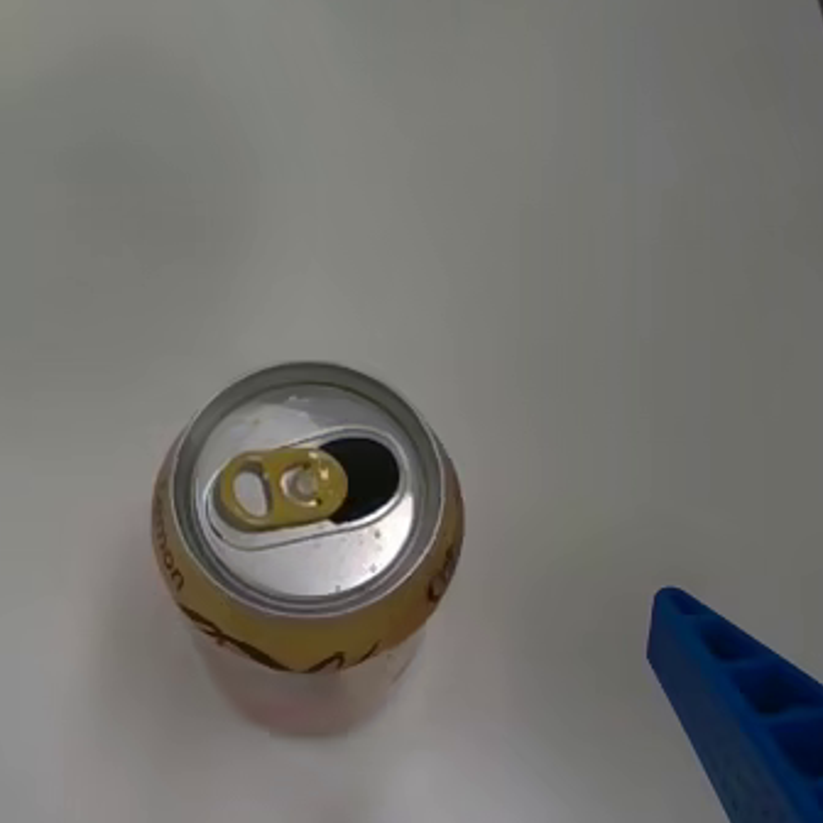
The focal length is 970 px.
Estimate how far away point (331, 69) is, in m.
0.42
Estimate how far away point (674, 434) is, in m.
0.34
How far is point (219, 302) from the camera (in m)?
0.36
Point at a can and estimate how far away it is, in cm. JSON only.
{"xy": [307, 544], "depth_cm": 18.8}
